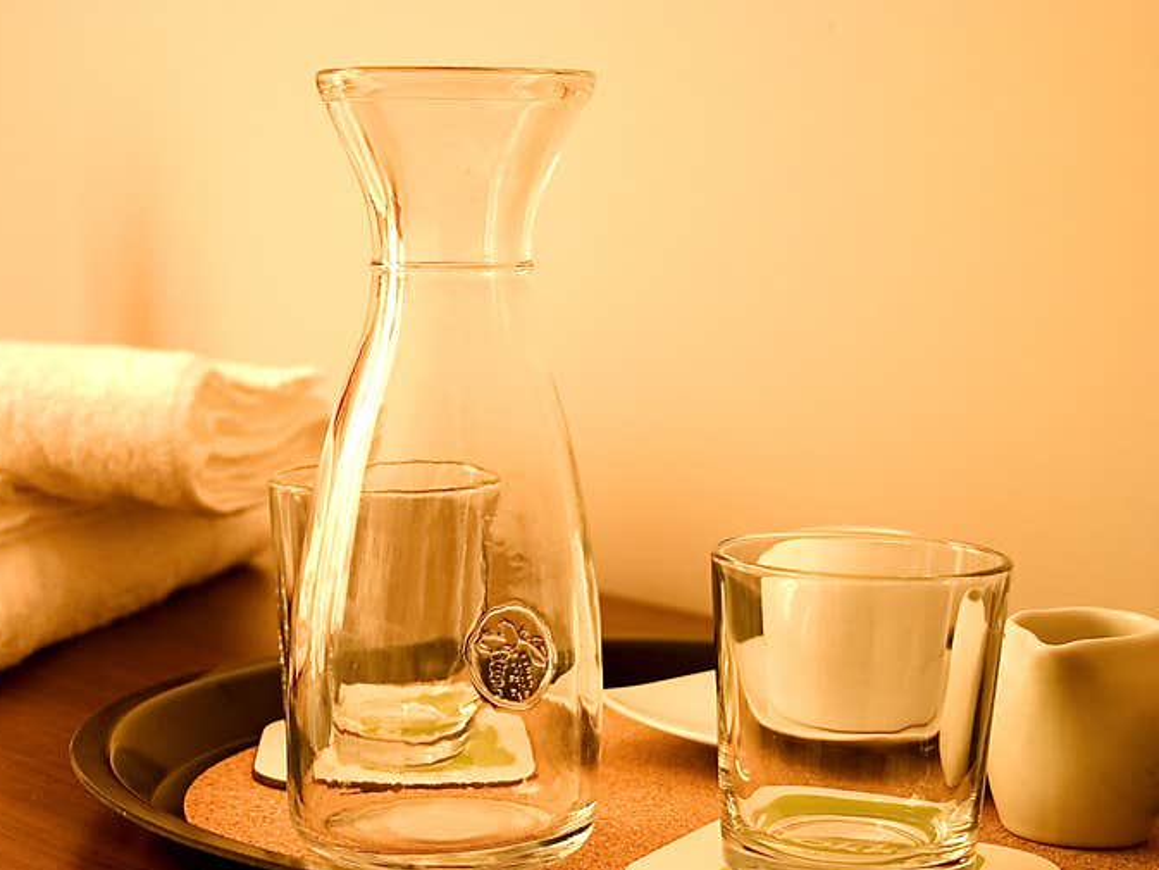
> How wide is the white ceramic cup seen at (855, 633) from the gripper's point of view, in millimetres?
That'd be about 59 mm.
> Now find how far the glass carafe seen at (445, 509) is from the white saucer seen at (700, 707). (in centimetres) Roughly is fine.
The distance is about 20 cm.
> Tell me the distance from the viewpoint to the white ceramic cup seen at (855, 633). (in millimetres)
About 775 mm from the camera.
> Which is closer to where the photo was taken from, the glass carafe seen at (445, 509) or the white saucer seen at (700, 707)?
The glass carafe is closest.
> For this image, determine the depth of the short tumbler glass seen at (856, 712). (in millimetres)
It's 776 mm away.
